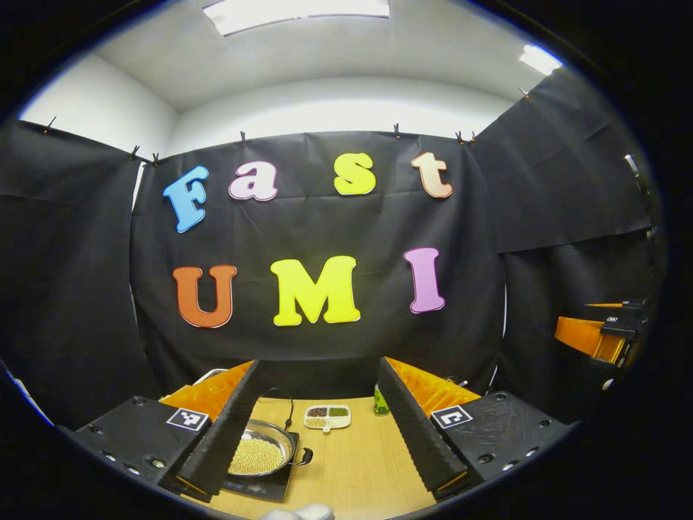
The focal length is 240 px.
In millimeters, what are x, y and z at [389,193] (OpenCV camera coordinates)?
(189, -324, 944)

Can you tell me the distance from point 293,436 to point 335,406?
0.22m

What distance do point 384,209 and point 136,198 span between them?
1.25 metres

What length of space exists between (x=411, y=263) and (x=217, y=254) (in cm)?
78.5

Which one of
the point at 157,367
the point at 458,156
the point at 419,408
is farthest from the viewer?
the point at 458,156

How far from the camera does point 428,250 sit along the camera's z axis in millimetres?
925

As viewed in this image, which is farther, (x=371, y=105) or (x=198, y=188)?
(x=371, y=105)

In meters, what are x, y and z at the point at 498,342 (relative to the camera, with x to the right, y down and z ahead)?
(0.766, 0.452, 0.892)

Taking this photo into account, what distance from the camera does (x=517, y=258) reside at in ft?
2.65

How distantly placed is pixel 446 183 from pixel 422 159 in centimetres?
17.0

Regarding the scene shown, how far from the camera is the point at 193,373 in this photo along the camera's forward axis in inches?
29.10

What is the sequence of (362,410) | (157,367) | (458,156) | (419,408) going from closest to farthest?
1. (419,408)
2. (362,410)
3. (157,367)
4. (458,156)

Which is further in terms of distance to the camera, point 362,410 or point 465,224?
point 465,224

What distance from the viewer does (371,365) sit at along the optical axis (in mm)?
847

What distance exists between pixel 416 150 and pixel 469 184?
0.33 m

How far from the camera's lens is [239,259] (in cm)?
83.6

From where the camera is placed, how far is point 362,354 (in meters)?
0.85

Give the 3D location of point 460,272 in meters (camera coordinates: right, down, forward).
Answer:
(0.516, 0.061, 0.946)

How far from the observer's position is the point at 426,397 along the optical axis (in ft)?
0.29

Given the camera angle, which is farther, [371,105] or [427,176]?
[371,105]

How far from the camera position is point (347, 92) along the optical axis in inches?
44.76

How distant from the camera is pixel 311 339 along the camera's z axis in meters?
0.83

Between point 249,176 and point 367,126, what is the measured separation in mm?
694
